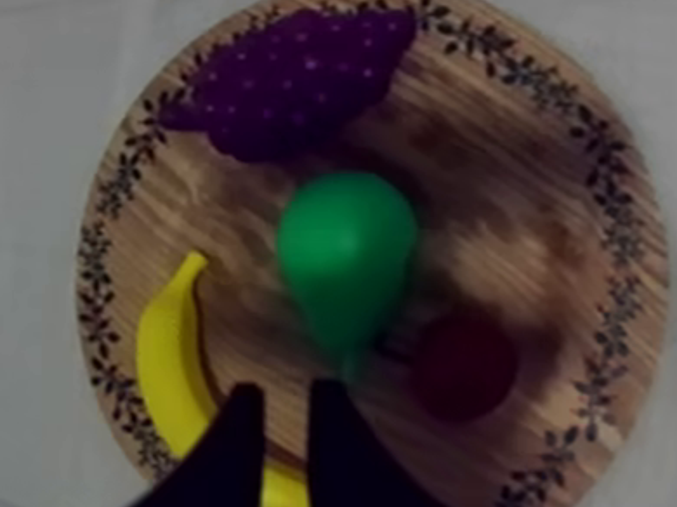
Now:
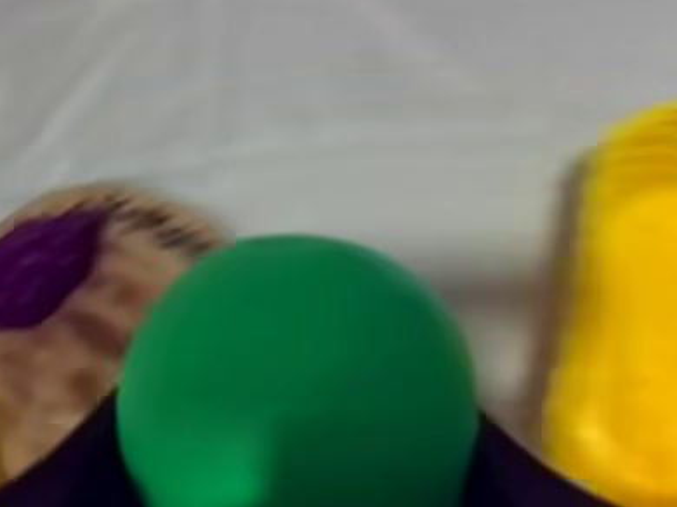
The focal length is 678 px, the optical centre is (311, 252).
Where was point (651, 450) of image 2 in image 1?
out of view
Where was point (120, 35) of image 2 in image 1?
out of view
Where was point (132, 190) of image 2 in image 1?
out of view
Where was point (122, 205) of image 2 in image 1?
[441, 14]
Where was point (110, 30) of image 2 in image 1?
out of view
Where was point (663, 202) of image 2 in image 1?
out of view
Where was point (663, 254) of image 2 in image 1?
out of view
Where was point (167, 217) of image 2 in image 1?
[510, 41]
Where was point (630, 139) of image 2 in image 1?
out of view
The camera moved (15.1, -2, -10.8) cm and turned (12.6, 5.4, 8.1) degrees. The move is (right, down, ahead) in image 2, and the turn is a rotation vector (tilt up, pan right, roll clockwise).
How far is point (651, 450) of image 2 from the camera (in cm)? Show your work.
Match in image 1: out of view, so can't triangulate
Depth ≈ 35.2 cm
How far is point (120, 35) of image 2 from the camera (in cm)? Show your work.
Match in image 1: out of view, so can't triangulate
Depth ≈ 49.5 cm
